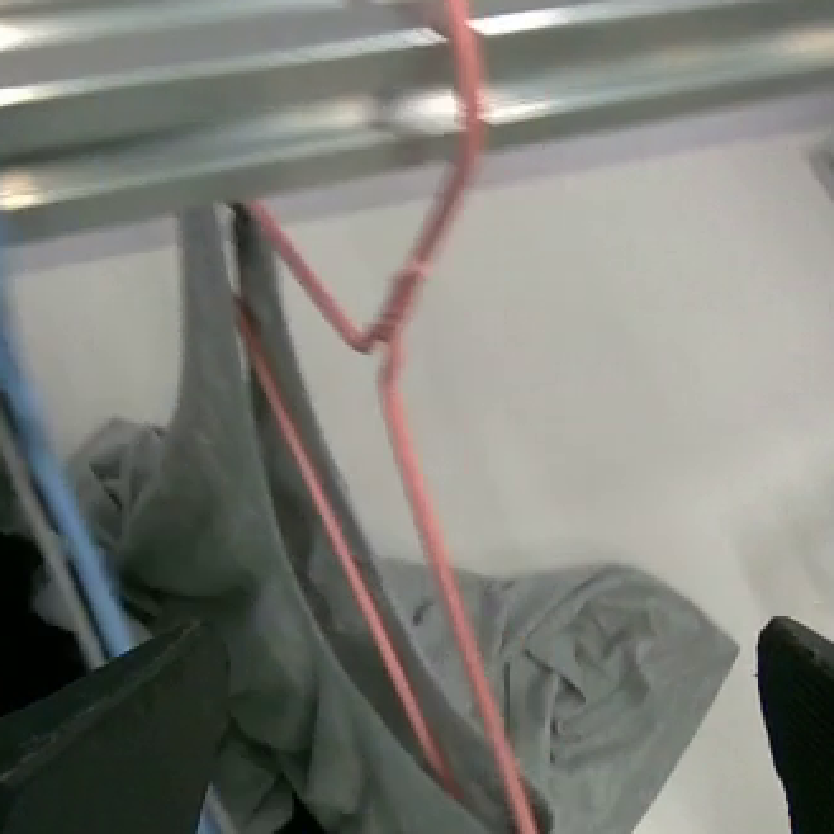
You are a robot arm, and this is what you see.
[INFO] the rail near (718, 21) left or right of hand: right
